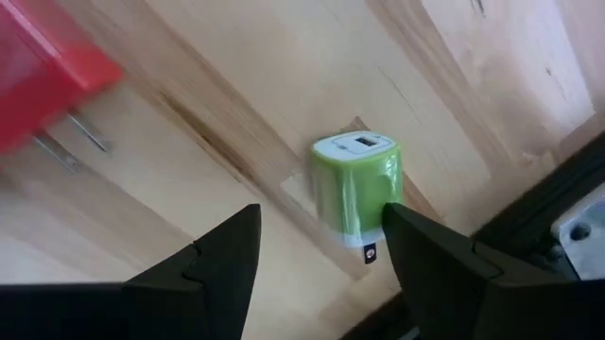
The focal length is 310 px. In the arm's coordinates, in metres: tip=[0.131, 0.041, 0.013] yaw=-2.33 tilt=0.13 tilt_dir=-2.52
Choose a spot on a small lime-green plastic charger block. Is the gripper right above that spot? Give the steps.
Small lime-green plastic charger block: pixel (357, 193)
Spot straight below the gripper: (326, 210)
Offset right in the picture ≈ 0.009 m
Offset up in the picture ≈ 0.009 m
Picture right, in the arm's axes = (cos(yaw), sin(yaw)) = (cos(-2.33), sin(-2.33)) = (-0.688, -0.725)
Picture up, in the arm's axes = (-sin(yaw), cos(yaw)) = (0.725, -0.688)
Move = offset right × picture right + offset up × picture up = 0.009 × (-0.688, -0.725) + 0.009 × (0.725, -0.688) = (0.000, -0.013) m
Target = tip + move = (0.131, 0.041) + (0.000, -0.013) = (0.131, 0.028) m
Distance to move = √(0.000² + (-0.013)²) = 0.013 m
Lined up (within 0.02 m)? 0.013 < 0.02, so yes
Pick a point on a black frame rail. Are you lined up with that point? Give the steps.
Black frame rail: pixel (554, 204)
Spot straight below the gripper: (326, 210)
Offset right in the picture ≈ 0.115 m
Offset up in the picture ≈ -0.012 m
Picture right, in the arm's axes = (cos(yaw), sin(yaw)) = (cos(-2.33), sin(-2.33)) = (-0.688, -0.725)
Picture up, in the arm's axes = (-sin(yaw), cos(yaw)) = (0.725, -0.688)
Move = offset right × picture right + offset up × picture up = 0.115 × (-0.688, -0.725) + (-0.012) × (0.725, -0.688) = (-0.088, -0.075) m
Target = tip + move = (0.131, 0.041) + (-0.088, -0.075) = (0.043, -0.034) m
Distance to move = √((-0.088)² + (-0.075)²) = 0.116 m
Lined up (within 0.02 m)? 0.116 ≥ 0.02, so no
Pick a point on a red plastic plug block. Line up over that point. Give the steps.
Red plastic plug block: pixel (47, 85)
Spot straight below the gripper: (326, 210)
Offset right in the picture ≈ -0.076 m
Offset up in the picture ≈ 0.048 m
Picture right, in the arm's axes = (cos(yaw), sin(yaw)) = (cos(-2.33), sin(-2.33)) = (-0.688, -0.725)
Picture up, in the arm's axes = (-sin(yaw), cos(yaw)) = (0.725, -0.688)
Move = offset right × picture right + offset up × picture up = -0.076 × (-0.688, -0.725) + 0.048 × (0.725, -0.688) = (0.087, 0.022) m
Target = tip + move = (0.131, 0.041) + (0.087, 0.022) = (0.218, 0.063) m
Distance to move = √(0.087² + 0.022²) = 0.090 m
Lined up to begin with (within 0.02 m)? 0.090 ≥ 0.02, so no
